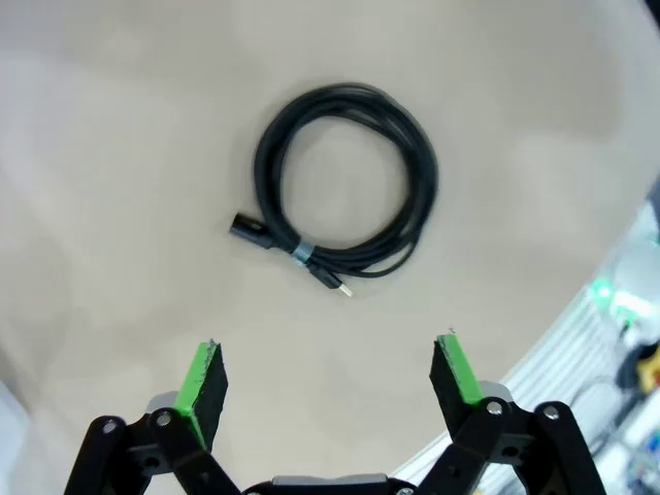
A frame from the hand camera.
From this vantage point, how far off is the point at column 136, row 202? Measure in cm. Maybe 24.2 centimeters.
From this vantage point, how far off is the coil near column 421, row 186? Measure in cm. Maybe 27.0 centimeters.
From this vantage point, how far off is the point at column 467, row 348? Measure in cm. Maybe 31.8 centimeters.
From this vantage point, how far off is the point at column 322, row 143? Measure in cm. Maybe 26.3 centimeters.
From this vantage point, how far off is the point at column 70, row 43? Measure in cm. Maybe 20.8 centimeters.
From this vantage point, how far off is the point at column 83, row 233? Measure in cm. Maybe 23.7 centimeters.
